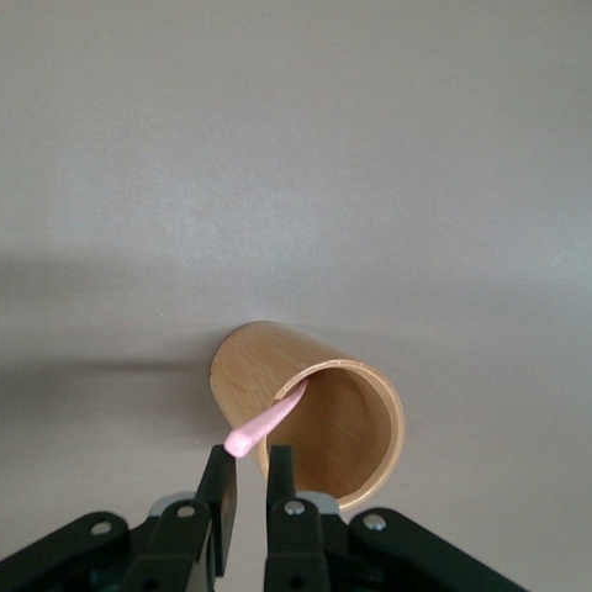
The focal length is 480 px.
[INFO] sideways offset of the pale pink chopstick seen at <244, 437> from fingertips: Left: 0.3 cm.
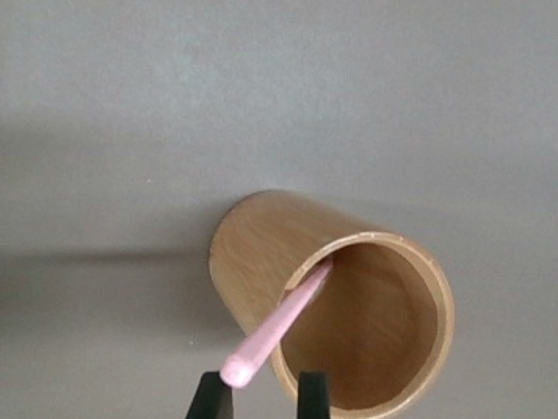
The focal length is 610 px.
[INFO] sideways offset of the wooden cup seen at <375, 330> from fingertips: Right: 4.6 cm.
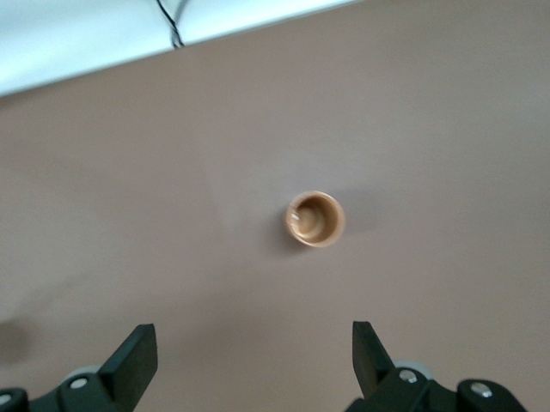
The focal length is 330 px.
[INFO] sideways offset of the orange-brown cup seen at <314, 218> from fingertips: Right: 8.0 cm.
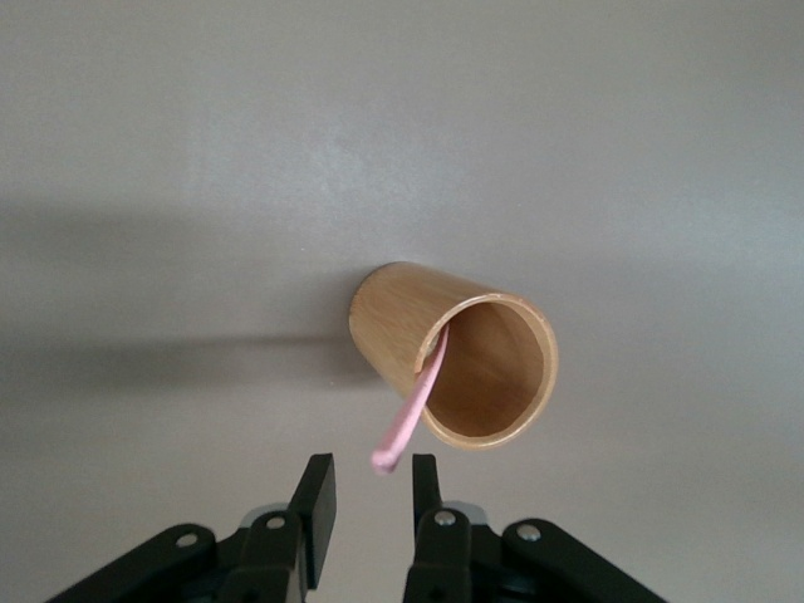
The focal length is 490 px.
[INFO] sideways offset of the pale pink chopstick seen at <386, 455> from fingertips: Right: 0.4 cm.
